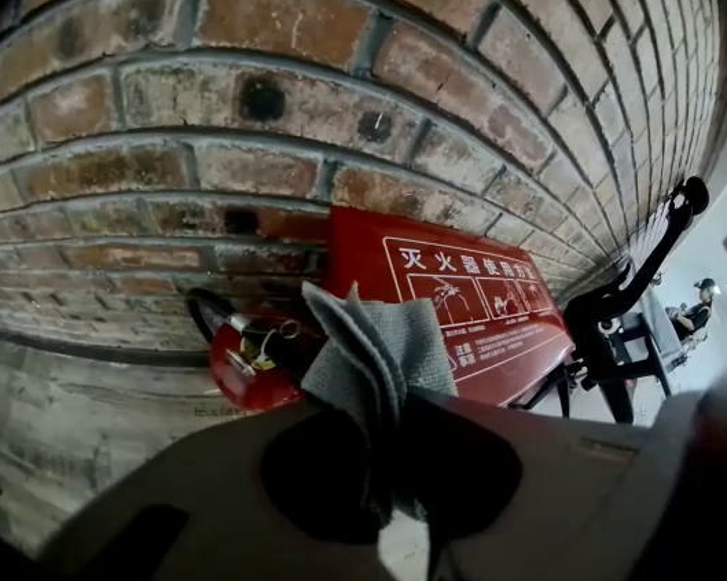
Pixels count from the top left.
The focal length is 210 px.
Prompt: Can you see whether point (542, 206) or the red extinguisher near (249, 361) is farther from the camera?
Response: I think point (542, 206).

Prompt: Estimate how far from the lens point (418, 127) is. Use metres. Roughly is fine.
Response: Close to 0.14 metres.

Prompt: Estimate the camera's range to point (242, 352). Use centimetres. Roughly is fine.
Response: The depth is 18 centimetres.

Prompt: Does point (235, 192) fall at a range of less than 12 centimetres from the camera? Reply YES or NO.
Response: NO

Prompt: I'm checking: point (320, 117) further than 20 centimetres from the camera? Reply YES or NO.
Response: NO

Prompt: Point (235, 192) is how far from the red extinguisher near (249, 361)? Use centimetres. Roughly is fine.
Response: roughly 15 centimetres

